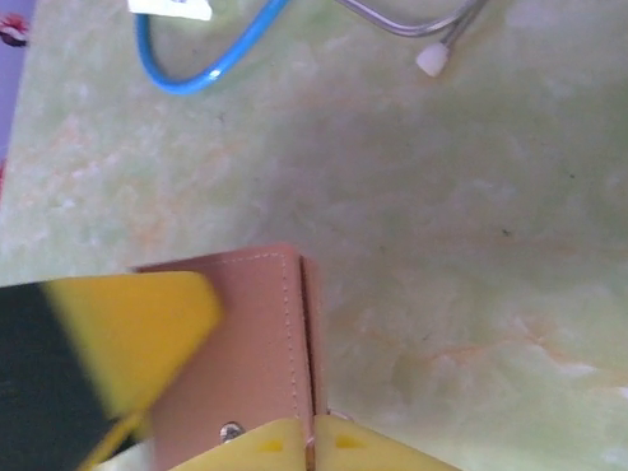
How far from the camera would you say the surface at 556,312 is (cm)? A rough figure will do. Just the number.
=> 18
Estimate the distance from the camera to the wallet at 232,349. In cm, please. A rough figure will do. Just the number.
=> 14
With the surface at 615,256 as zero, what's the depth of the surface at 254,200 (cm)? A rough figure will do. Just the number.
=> 10
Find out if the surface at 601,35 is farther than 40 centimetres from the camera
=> No.
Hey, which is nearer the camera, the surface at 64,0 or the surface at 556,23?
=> surface at 556,23
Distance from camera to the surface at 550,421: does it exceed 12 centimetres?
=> Yes.
